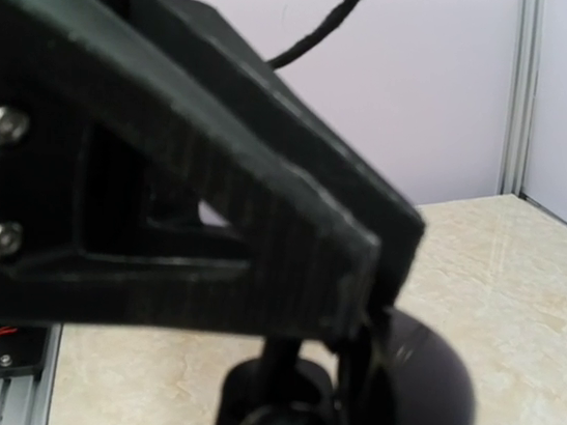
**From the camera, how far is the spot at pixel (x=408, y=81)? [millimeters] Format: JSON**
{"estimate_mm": 800}

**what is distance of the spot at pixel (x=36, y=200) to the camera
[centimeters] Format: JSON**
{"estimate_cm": 8.7}

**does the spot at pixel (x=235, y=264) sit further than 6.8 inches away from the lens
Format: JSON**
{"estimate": false}

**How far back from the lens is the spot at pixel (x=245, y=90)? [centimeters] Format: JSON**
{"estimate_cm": 9.4}

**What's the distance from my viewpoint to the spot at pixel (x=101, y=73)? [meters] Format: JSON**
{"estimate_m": 0.072}

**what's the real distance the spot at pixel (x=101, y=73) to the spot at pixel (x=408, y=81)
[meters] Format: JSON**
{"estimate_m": 0.783}

